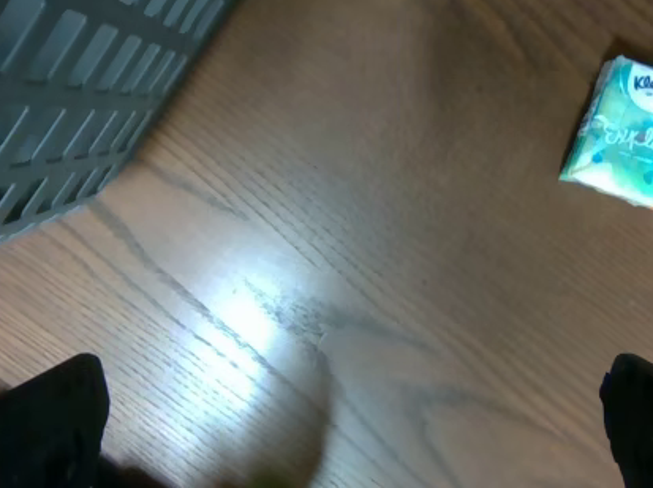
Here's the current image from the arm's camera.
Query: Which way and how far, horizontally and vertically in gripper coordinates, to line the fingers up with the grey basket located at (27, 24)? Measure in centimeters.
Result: left 9.6 centimeters / up 5.4 centimeters
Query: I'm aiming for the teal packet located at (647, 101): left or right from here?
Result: right
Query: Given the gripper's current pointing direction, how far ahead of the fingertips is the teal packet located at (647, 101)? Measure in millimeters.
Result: 208 millimeters
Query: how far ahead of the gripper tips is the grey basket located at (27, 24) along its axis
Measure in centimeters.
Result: 9.0 centimeters
